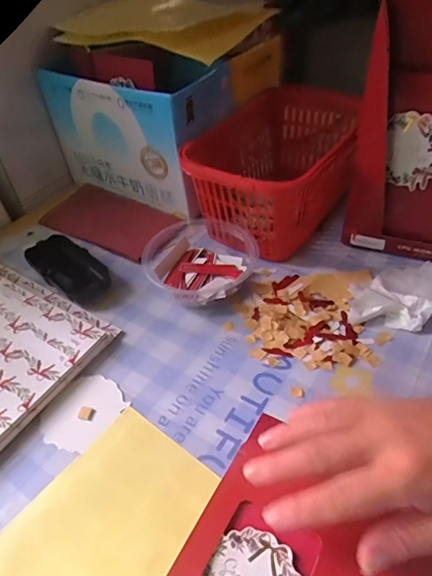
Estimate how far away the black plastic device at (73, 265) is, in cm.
49.2
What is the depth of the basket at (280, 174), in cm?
53.2
